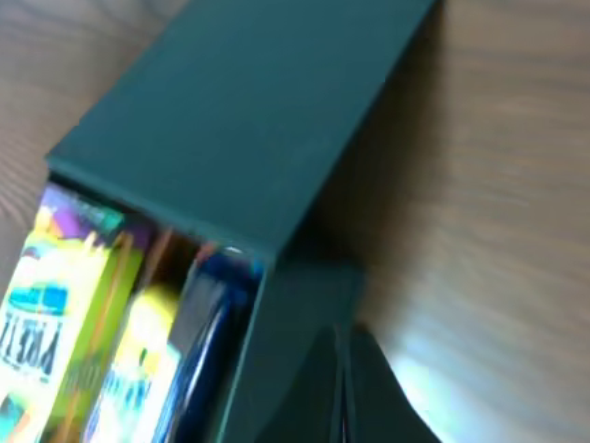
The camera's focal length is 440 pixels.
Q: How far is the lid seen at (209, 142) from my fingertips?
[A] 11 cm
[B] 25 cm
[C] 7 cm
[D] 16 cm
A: D
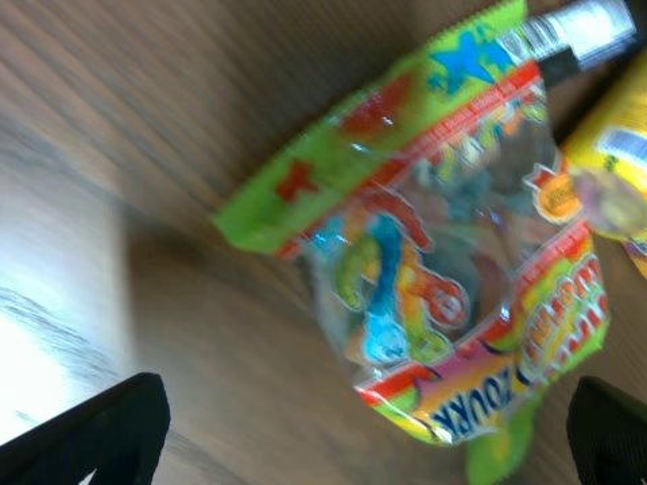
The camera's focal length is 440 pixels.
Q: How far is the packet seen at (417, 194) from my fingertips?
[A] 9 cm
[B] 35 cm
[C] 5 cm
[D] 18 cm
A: A
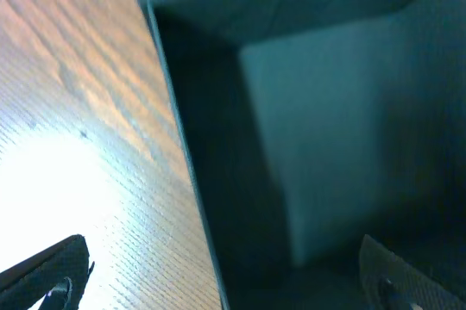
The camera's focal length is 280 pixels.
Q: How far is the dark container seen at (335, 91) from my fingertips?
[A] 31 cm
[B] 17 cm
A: B
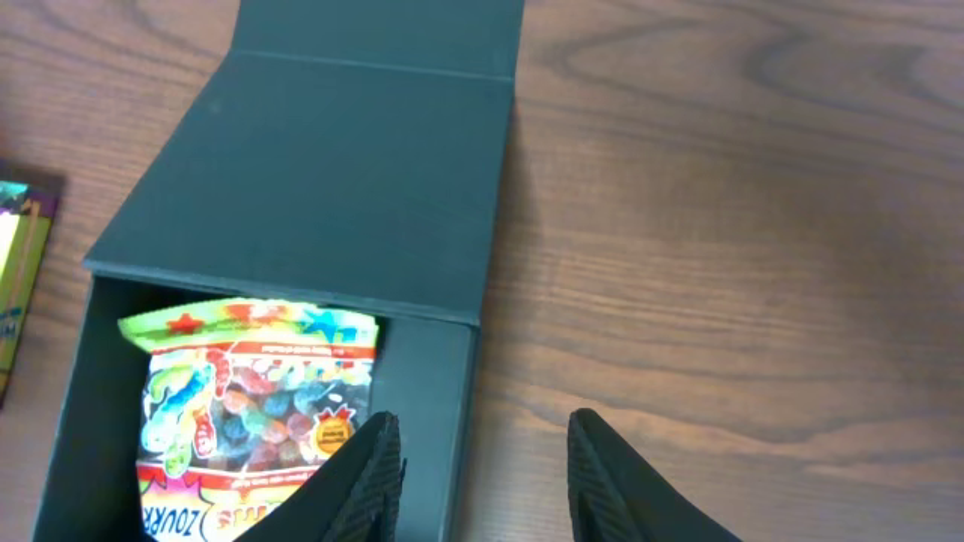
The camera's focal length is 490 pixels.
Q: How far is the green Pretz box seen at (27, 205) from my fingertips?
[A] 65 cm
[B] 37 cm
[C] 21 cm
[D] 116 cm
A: B
